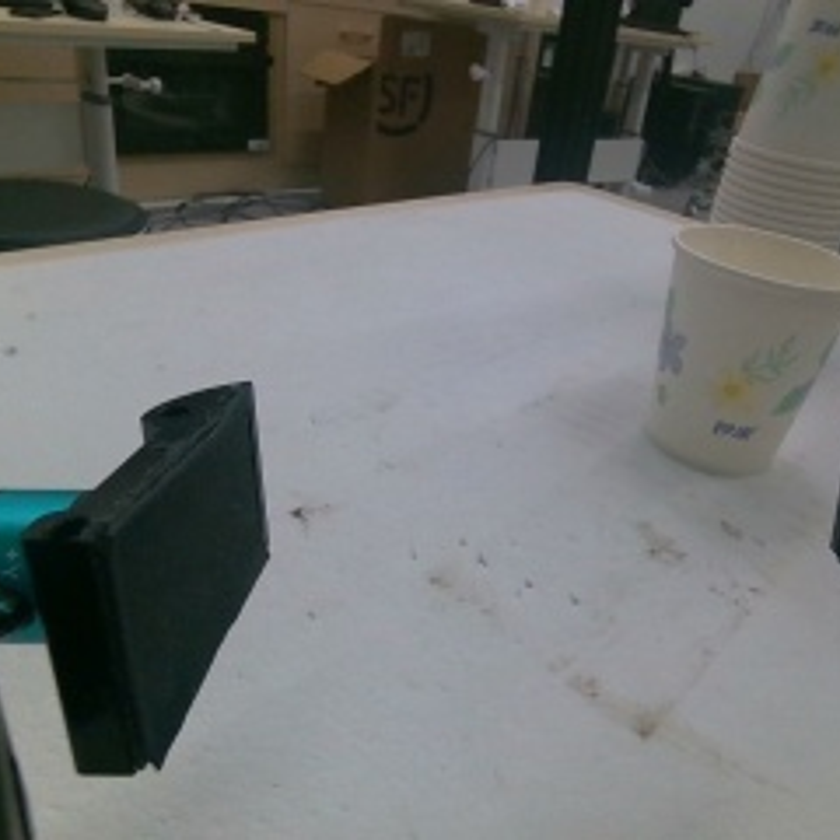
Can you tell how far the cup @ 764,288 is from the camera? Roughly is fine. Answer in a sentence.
The estimated depth of the cup @ 764,288 from the camera is 25cm.

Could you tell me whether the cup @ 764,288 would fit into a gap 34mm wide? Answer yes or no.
no

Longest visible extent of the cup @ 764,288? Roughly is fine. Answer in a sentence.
Physically, the cup @ 764,288 is about 10cm in length.

